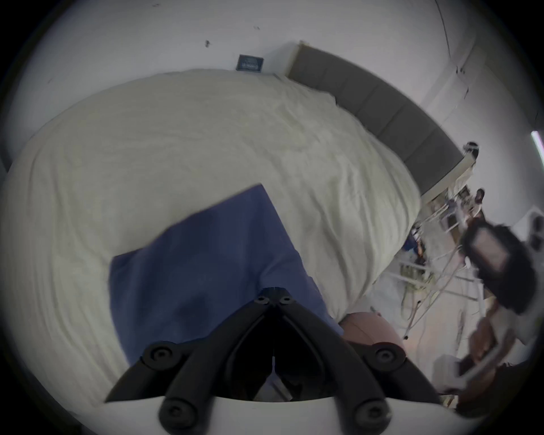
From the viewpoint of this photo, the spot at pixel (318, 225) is 264 millimetres away.
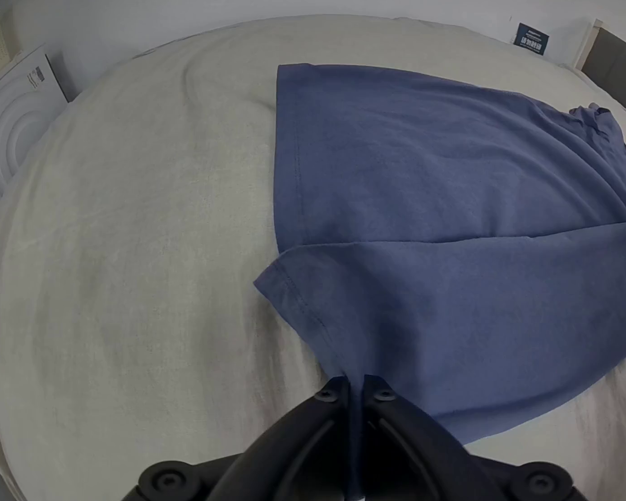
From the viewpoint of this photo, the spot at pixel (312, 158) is 199 millimetres away.
